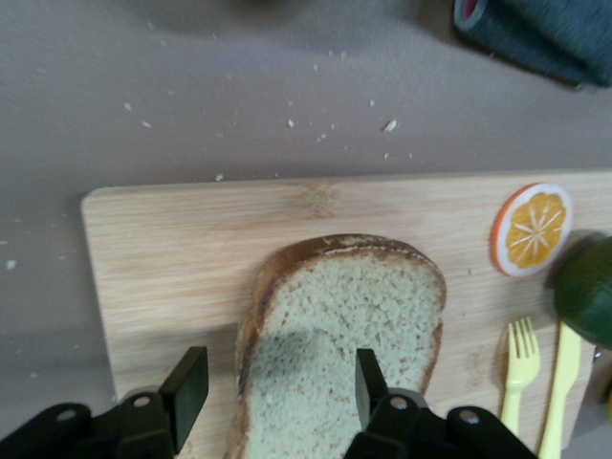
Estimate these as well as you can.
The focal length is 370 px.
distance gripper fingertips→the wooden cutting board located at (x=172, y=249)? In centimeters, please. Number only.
7.1
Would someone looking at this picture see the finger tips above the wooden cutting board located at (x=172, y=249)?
no
